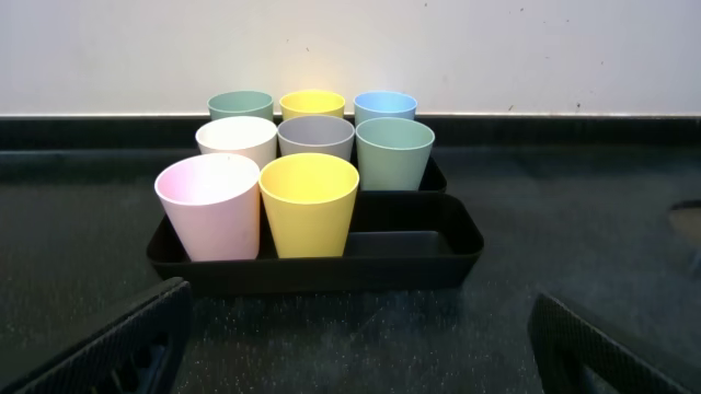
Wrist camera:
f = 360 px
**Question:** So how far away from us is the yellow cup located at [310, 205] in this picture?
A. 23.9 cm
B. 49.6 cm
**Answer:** A. 23.9 cm

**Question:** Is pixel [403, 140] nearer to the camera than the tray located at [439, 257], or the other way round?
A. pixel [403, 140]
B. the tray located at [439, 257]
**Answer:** B. the tray located at [439, 257]

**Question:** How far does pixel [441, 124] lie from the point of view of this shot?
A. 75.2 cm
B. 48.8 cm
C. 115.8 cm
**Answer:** B. 48.8 cm

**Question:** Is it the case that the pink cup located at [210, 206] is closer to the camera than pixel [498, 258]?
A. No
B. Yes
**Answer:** B. Yes

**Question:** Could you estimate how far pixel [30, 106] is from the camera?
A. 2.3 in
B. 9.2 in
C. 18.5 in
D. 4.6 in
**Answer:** C. 18.5 in

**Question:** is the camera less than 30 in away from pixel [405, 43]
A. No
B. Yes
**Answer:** B. Yes

